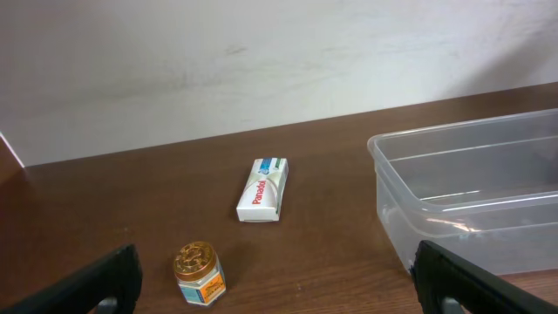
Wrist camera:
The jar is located 0.181 meters from the end effector's fingertips.
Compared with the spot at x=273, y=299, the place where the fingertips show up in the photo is higher.
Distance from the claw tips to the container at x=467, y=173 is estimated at 0.335 meters.
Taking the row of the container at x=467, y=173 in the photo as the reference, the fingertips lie below it.
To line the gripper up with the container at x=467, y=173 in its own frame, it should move 0.228 meters right and 0.094 meters down.
